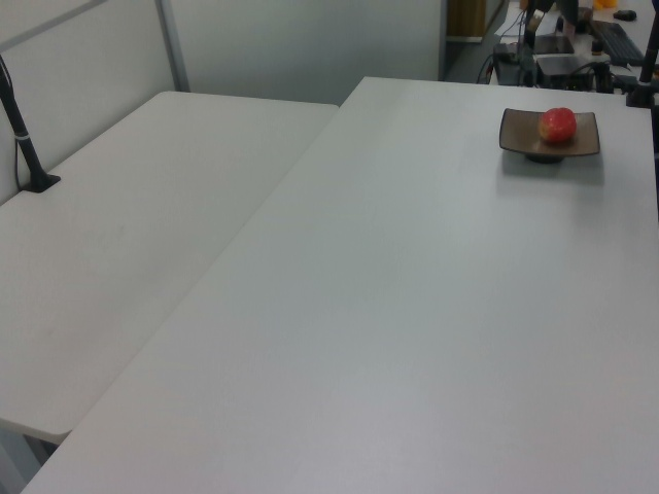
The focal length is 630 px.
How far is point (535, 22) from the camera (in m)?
1.143
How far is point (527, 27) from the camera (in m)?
1.157
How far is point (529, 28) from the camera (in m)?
1.157
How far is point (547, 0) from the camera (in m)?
1.139
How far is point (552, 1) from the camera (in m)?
1.106
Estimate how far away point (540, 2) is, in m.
1.112
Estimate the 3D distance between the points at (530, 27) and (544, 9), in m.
0.040
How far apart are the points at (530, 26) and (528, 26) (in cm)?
0.4
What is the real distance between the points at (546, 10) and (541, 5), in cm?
2.2
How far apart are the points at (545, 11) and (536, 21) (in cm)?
2.0
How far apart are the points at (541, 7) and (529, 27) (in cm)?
4.2
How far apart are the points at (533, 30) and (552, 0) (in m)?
0.064
